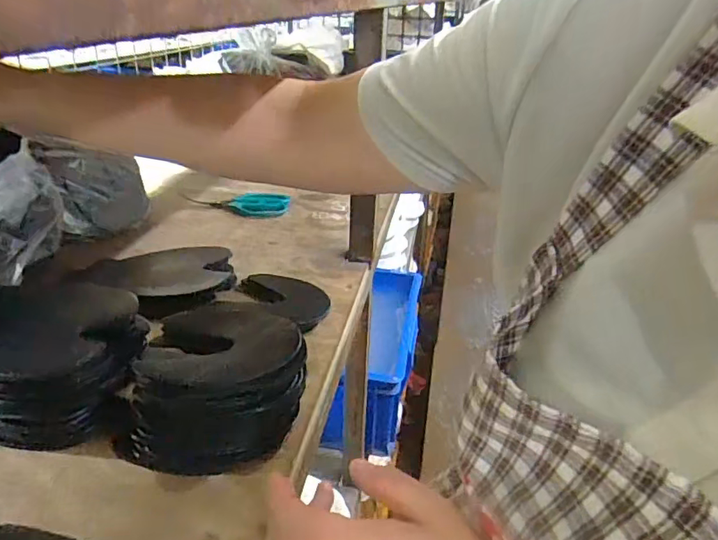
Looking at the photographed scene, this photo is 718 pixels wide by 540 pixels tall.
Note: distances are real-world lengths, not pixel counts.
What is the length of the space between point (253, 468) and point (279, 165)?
0.214m

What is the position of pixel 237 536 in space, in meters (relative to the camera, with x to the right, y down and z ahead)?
(-0.071, 0.156, 0.300)

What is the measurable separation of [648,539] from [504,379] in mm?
70

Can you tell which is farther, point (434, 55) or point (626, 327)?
point (434, 55)

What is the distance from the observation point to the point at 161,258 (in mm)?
560

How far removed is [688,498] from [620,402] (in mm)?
44

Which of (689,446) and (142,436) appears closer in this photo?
(689,446)

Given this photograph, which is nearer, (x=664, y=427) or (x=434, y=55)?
(x=664, y=427)

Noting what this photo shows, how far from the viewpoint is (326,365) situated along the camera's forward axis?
0.444 meters

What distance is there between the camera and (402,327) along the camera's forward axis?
949 mm

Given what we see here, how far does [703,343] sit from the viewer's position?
0.609ft

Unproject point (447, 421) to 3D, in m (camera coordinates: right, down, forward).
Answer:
(0.325, 0.558, 1.878)

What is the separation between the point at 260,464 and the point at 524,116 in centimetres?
27.0

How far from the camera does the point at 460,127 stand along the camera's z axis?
278mm

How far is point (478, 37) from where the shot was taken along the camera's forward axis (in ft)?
0.879

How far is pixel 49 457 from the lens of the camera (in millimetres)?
347

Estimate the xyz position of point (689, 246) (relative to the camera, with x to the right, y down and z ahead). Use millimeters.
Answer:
(120, -9, 186)

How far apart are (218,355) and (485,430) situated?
19.4 cm

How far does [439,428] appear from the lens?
185.5 centimetres

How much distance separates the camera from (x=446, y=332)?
2.105 meters

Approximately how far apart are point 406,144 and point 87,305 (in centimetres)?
28.0

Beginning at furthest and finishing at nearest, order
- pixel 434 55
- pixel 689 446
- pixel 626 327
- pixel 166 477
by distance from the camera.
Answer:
pixel 166 477, pixel 434 55, pixel 626 327, pixel 689 446

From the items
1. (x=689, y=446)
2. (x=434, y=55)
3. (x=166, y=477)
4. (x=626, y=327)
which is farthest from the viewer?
(x=166, y=477)
